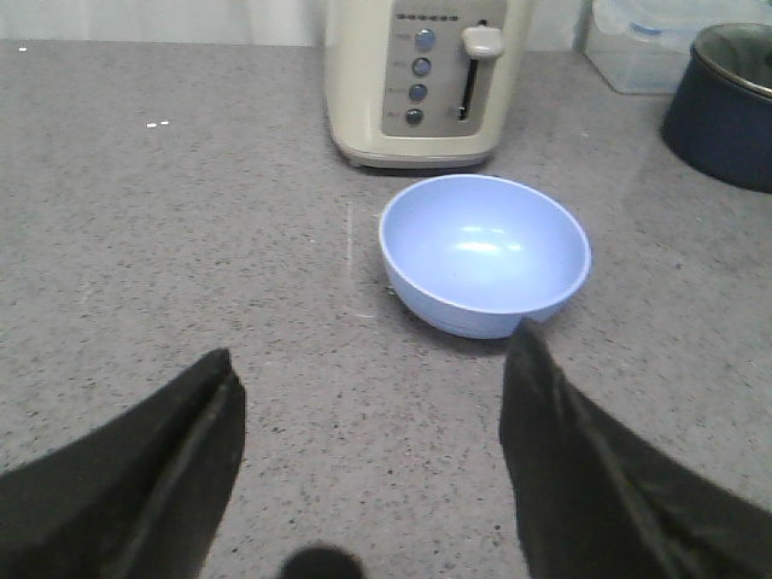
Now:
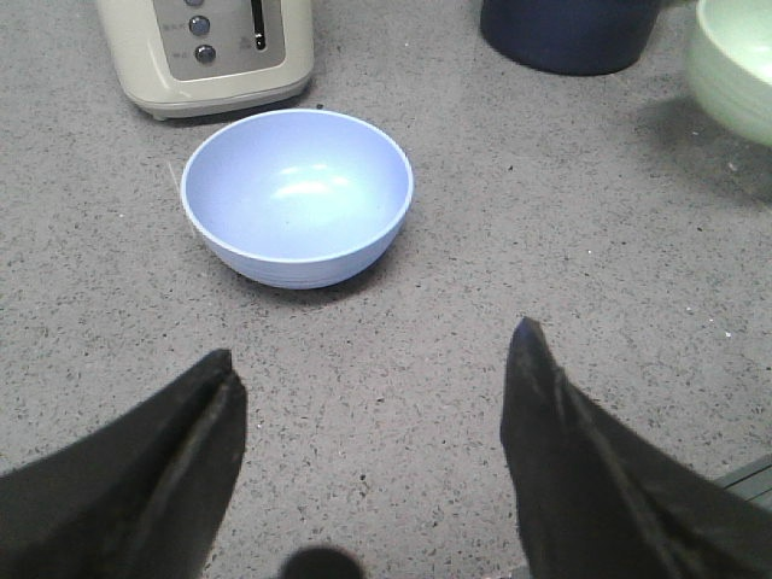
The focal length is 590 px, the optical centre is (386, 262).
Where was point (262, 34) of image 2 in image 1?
[465, 107]
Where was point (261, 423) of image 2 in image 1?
[408, 452]
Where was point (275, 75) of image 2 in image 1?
[467, 144]
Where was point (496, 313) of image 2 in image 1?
[648, 402]
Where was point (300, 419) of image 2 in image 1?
[444, 457]
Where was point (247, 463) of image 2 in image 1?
[391, 485]
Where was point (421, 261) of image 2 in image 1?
[577, 336]
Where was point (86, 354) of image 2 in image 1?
[267, 352]
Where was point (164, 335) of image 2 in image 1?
[334, 352]
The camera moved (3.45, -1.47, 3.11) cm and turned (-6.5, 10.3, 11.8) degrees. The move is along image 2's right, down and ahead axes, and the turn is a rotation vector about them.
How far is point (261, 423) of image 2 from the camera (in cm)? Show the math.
In image 1: (408, 452)
Lens distortion: small
Without the rotation = (408, 452) rotated by (6.5, -10.3, -11.8) degrees = (334, 384)
Shift in x = 334 - 261 = 73 px
Pixels from centre = 334 - 386 = -52 px
Depth = (focal length · move right - pixels from centre · move ahead) / shift = (590 · 3.45 - (-52) · 3.11) / 73 = (2035.5 - (-161.72)) / 73 = 2197.22 / 73 = 30.1 cm
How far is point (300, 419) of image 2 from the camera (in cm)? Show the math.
In image 1: (444, 457)
Lens distortion: small
Without the rotation = (444, 457) rotated by (6.5, -10.3, -11.8) degrees = (369, 380)
Shift in x = 369 - 300 = 69 px
Pixels from centre = 369 - 386 = -17 px
Depth = (focal length · move right - pixels from centre · move ahead) / shift = (590 · 3.45 - (-17) · 3.11) / 69 = (2035.5 - (-52.87)) / 69 = 2088.37 / 69 = 30.3 cm
